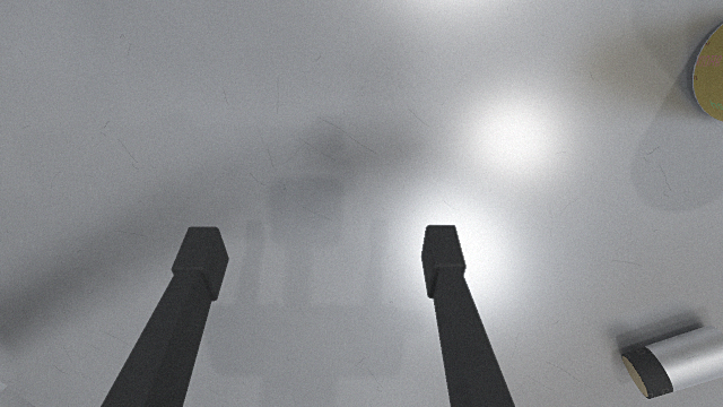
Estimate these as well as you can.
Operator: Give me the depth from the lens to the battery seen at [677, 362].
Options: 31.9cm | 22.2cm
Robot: 22.2cm
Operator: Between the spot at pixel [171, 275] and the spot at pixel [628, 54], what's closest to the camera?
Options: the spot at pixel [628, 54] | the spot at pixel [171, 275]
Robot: the spot at pixel [628, 54]
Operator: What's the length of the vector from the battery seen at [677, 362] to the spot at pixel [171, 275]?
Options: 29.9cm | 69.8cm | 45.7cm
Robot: 29.9cm
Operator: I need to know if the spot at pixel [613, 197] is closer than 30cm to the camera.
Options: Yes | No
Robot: Yes
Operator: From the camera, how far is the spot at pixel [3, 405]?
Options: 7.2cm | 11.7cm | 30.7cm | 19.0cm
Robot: 30.7cm
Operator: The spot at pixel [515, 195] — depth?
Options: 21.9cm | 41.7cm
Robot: 21.9cm
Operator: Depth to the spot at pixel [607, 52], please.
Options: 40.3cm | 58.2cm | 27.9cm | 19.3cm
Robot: 19.3cm
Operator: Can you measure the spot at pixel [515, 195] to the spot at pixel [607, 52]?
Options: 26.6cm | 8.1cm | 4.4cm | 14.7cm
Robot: 8.1cm
